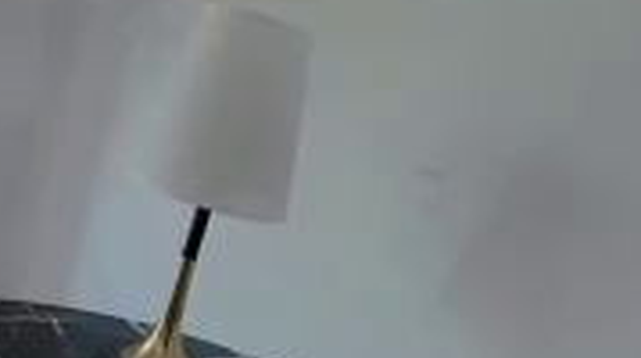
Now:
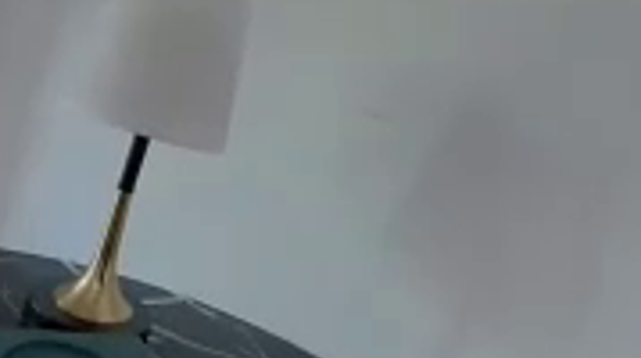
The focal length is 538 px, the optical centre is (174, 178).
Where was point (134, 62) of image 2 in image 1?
[196, 140]
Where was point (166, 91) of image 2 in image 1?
[226, 166]
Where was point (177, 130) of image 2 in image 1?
[238, 204]
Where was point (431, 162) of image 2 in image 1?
[488, 224]
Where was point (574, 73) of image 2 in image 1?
[627, 131]
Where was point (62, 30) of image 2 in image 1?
[124, 92]
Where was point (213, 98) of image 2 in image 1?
[271, 171]
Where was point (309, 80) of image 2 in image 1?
[366, 143]
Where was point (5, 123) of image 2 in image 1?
[70, 181]
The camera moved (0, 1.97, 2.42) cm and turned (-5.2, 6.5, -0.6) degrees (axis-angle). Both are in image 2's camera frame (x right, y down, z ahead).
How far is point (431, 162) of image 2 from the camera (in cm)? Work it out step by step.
In image 1: (488, 224)
Lens distortion: too large to triangulate
Depth: about 55.5 cm
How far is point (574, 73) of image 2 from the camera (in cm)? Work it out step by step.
In image 1: (627, 131)
Lens distortion: too large to triangulate
Depth: about 45.2 cm
